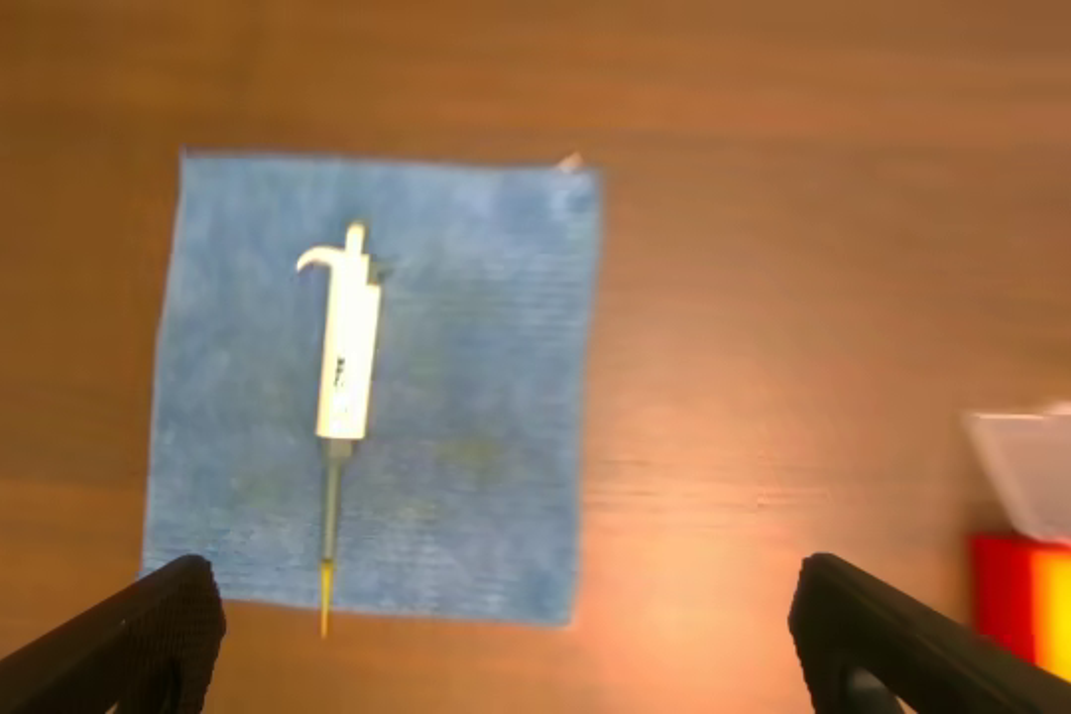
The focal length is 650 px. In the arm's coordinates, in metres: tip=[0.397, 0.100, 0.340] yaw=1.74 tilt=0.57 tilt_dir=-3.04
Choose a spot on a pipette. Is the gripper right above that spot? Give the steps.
Pipette: pixel (346, 357)
Spot straight below the gripper: (502, 463)
Error right in the image ~ -0.105 m
Error up in the image ~ 0.069 m
Image right, in the arm's axes = (cos(yaw), sin(yaw)) = (cos(1.74), sin(1.74)) = (-0.168, 0.986)
Image up, in the arm's axes = (-sin(yaw), cos(yaw)) = (-0.986, -0.168)
Move = error right * image right + error up * image up = -0.105 * (-0.168, 0.986) + 0.069 * (-0.986, -0.168) = (-0.050, -0.115) m
Target = tip + move = (0.397, 0.100) + (-0.050, -0.115) = (0.347, -0.015) m
Distance to move = sqrt((-0.050)**2 + (-0.115)**2) = 0.125 m
Lined up (within 0.02 m)? 0.125 >= 0.02, so no
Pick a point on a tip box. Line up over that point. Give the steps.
Tip box: pixel (1060, 576)
Spot straight below the gripper: (502, 463)
Error right in the image ~ 0.323 m
Error up in the image ~ -0.054 m
Image right, in the arm's axes = (cos(yaw), sin(yaw)) = (cos(1.74), sin(1.74)) = (-0.168, 0.986)
Image up, in the arm's axes = (-sin(yaw), cos(yaw)) = (-0.986, -0.168)
Move = error right * image right + error up * image up = 0.323 * (-0.168, 0.986) + (-0.054) * (-0.986, -0.168) = (-0.001, 0.328) m
Target = tip + move = (0.397, 0.100) + (-0.001, 0.328) = (0.396, 0.428) m
Distance to move = sqrt((-0.001)**2 + 0.328**2) = 0.328 m
Already lined up (within 0.02 m)? 0.328 >= 0.02, so no
